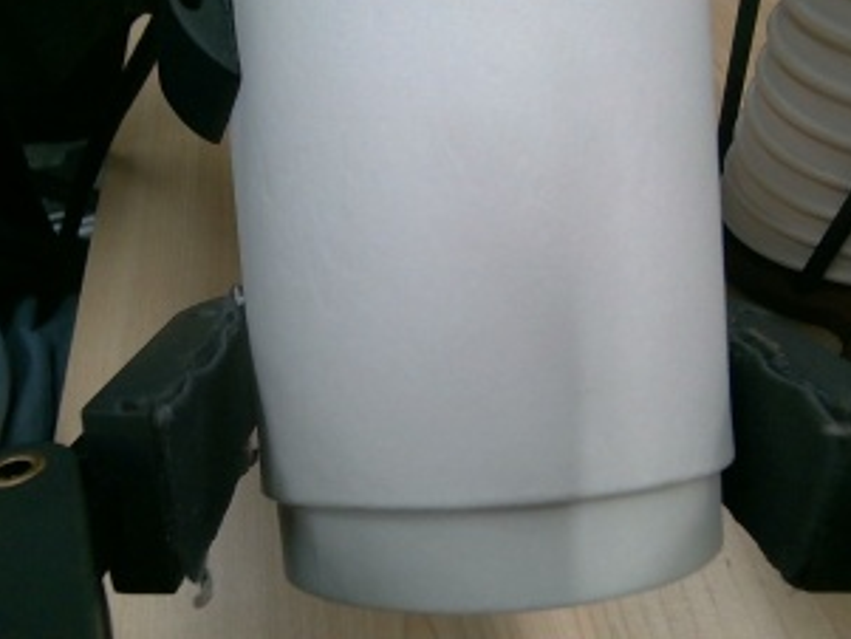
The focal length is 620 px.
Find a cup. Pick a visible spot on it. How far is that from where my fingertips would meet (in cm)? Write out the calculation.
Where the fingertips would meet: pixel (462, 335), depth ≈ 11.2 cm
Cup: pixel (482, 275), depth ≈ 6.6 cm
Forward = object depth - fingertip depth = 6.6 - 11.2 = -4.6 cm
Right of the fingertips ≈ -0.2 cm
Down from the fingertips ≈ -0.9 cm
Distance = √(forward² + right² + down²) = √((-4.6)² + (-0.2)² + (-0.9)²) = 4.7 cm
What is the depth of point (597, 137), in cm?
6.7
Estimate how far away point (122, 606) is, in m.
0.194
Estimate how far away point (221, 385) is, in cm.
7.7
